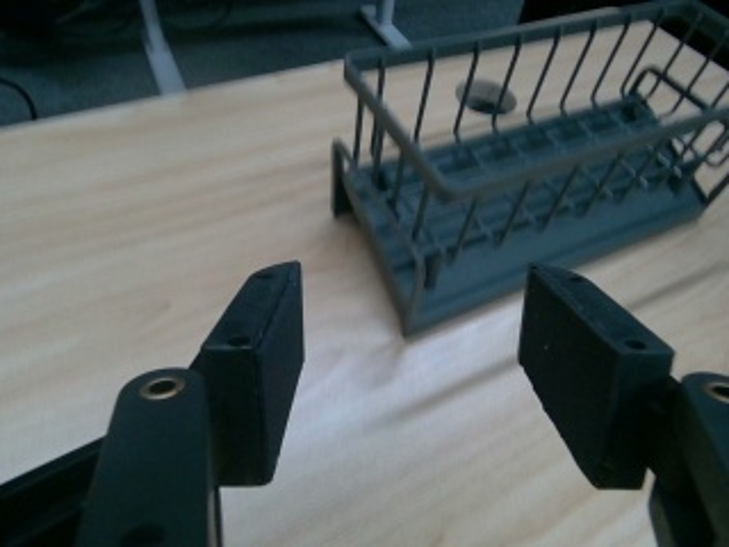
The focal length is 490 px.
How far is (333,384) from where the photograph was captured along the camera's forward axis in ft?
0.77

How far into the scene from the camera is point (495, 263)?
264mm

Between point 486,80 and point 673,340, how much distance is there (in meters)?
0.25

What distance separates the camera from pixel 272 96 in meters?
0.37

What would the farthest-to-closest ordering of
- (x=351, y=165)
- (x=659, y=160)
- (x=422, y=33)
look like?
(x=422, y=33), (x=659, y=160), (x=351, y=165)

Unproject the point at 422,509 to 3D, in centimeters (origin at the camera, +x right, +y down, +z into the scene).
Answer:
(2.4, 9.9, 20.6)

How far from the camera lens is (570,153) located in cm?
21.2

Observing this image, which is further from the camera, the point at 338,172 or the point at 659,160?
the point at 659,160

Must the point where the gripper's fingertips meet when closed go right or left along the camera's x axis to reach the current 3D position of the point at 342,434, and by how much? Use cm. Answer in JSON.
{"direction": "left", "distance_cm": 2.0}

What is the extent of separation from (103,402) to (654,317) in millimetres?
289

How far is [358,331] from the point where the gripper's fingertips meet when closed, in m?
0.14

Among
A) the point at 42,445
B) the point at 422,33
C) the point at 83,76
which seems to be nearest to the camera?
the point at 42,445

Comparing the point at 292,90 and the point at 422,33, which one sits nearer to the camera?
the point at 292,90

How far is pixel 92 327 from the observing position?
0.24 meters

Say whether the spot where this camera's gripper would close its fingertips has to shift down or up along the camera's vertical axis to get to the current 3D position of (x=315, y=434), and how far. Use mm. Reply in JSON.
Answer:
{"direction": "down", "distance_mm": 65}

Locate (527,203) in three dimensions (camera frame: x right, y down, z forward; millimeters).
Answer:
(93, -40, 280)

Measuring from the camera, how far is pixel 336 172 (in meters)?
0.27

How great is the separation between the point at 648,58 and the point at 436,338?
0.39 metres

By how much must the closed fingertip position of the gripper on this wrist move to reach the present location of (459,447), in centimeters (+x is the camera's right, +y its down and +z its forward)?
(3.2, 7.3, 11.1)

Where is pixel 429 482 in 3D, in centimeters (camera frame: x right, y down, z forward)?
(2.8, 9.0, 21.3)

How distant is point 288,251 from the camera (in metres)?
0.28

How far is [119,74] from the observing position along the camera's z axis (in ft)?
4.52

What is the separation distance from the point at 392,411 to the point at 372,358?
0.03 metres

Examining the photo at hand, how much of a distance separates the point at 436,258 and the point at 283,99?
202 mm

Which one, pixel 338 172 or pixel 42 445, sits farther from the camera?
pixel 338 172

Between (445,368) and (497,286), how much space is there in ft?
0.18

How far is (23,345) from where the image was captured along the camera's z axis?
23.1 centimetres
